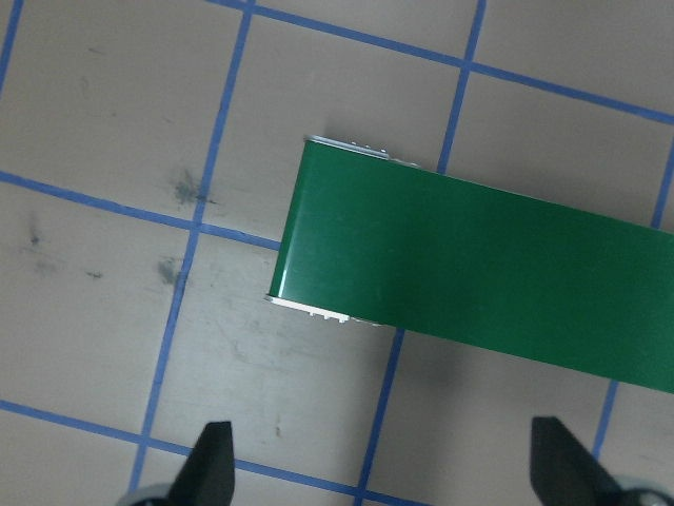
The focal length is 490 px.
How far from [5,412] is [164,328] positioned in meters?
0.196

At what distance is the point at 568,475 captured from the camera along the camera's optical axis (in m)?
0.121

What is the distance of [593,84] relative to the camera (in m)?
0.528

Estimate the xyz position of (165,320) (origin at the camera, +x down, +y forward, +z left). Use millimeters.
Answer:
(76, 525, 191)

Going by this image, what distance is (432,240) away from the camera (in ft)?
1.499

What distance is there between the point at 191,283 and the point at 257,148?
0.162m

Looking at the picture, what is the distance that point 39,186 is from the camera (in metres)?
0.521

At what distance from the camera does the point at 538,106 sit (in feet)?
1.730

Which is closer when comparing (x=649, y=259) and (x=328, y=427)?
(x=649, y=259)

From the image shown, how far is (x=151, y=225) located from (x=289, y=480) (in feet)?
1.030

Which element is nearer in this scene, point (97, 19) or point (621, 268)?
point (621, 268)

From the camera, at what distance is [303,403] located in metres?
0.528

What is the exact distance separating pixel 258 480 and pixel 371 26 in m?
0.505

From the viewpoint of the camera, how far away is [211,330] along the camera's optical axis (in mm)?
526

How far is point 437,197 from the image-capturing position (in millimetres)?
457

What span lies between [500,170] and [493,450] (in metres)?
0.306

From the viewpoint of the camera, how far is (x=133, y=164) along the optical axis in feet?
1.712

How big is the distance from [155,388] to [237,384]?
0.089 meters

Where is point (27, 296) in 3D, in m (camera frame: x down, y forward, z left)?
(0.050, 0.522, 0.339)

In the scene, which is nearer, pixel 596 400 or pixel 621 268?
pixel 621 268

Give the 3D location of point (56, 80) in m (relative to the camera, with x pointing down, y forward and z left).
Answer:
(-0.181, 0.519, 0.307)
